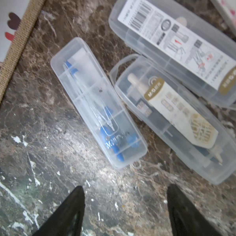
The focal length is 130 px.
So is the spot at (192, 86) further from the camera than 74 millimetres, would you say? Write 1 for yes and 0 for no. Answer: 1
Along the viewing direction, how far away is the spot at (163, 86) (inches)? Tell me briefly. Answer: The spot at (163, 86) sits 4.5 inches from the camera.
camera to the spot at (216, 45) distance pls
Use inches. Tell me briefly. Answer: From the viewpoint of this photo, the spot at (216, 45) is 4.0 inches away.
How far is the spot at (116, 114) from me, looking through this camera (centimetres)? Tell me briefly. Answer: In camera coordinates, the spot at (116, 114) has a depth of 13.0 centimetres.
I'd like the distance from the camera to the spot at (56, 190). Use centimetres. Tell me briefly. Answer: In this image, the depth of the spot at (56, 190) is roughly 17.3 centimetres.
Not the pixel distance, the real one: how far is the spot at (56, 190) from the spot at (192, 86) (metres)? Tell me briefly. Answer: Taking depth into account, the spot at (56, 190) and the spot at (192, 86) are 0.191 metres apart.
